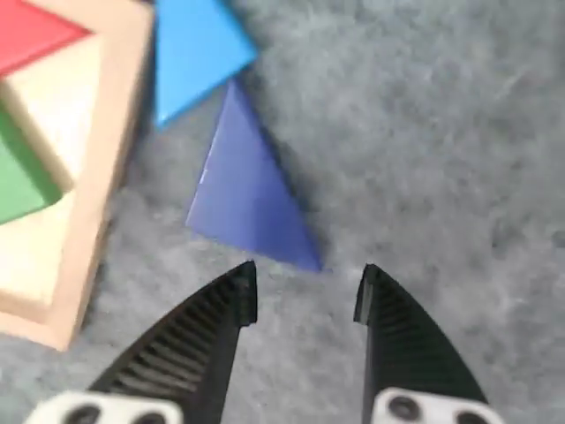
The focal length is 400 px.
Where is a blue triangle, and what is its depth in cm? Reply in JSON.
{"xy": [244, 208], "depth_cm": 12.1}
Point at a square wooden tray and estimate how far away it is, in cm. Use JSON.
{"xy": [49, 247], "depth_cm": 13.2}
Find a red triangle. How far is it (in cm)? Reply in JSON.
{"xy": [32, 33], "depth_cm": 9.6}
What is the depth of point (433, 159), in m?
0.117
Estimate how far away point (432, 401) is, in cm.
7.5
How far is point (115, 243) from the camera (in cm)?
13.4
